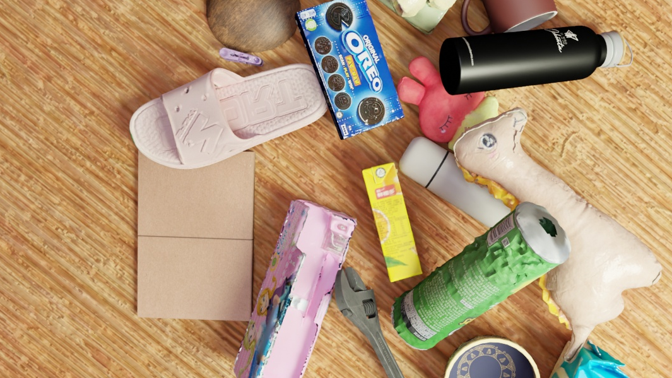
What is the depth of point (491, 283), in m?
0.590
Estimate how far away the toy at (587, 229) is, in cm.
63.5
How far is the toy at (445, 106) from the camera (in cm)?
68.4
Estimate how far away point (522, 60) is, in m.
0.628
